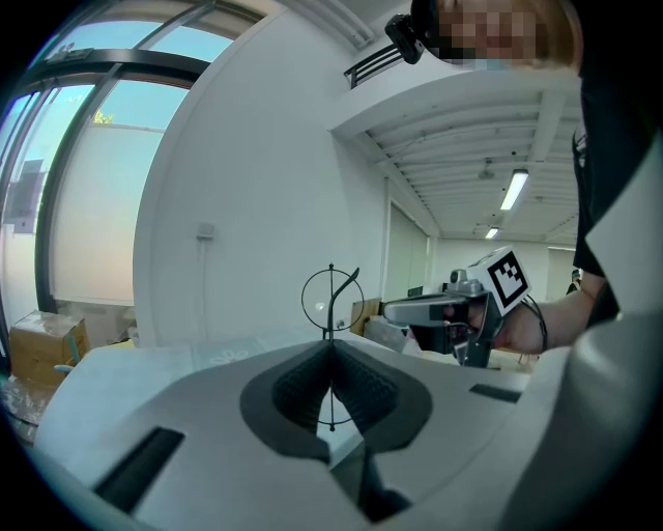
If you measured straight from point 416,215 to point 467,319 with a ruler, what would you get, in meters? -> 3.76
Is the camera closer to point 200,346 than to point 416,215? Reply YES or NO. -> YES
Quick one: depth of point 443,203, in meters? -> 2.81
